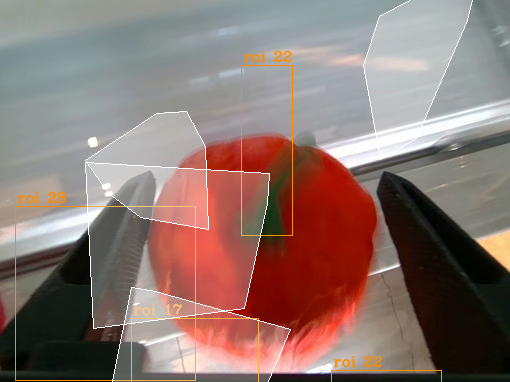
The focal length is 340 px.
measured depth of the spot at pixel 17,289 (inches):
7
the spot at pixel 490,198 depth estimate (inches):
9
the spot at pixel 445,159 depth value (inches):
9
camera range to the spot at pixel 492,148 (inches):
9
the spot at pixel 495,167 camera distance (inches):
9
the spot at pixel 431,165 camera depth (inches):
9
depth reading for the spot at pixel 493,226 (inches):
9
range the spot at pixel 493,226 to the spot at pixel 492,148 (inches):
2
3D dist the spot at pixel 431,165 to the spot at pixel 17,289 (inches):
11
